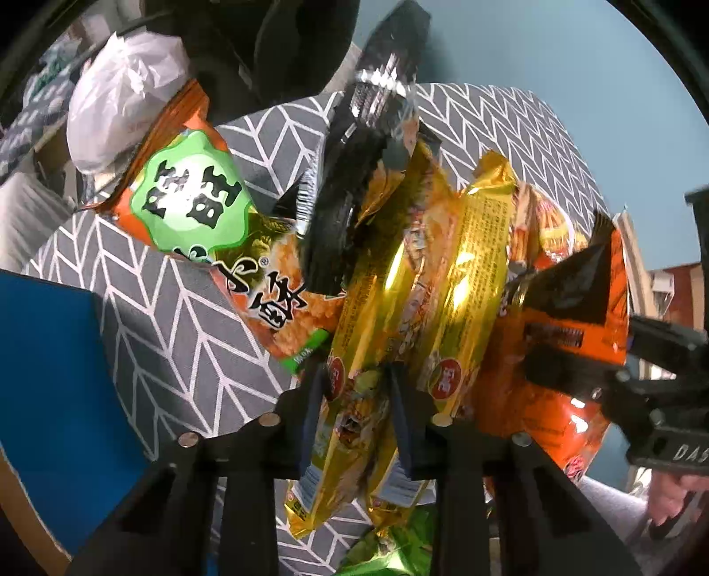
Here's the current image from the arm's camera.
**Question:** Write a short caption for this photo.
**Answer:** Black gripper over colourful snack packets

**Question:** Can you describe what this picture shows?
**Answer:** A black gripper reaches over a pile of shiny snack packets on a grey surface with a white zigzag pattern, with a blue panel on the left and part of another black gripper on the right.

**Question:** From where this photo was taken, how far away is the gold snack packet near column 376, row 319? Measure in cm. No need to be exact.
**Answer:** 10

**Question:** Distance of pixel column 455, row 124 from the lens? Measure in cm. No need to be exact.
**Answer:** 21

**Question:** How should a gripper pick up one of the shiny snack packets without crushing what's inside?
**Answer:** Grip it gently, without squeezing hard.

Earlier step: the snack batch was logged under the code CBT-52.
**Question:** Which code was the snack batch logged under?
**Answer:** The snack batch was logged under the code CBT-52.

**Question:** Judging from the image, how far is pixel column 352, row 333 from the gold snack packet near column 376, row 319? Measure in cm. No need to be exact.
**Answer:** 1

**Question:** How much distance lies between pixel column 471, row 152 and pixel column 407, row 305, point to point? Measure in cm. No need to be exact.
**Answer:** 20

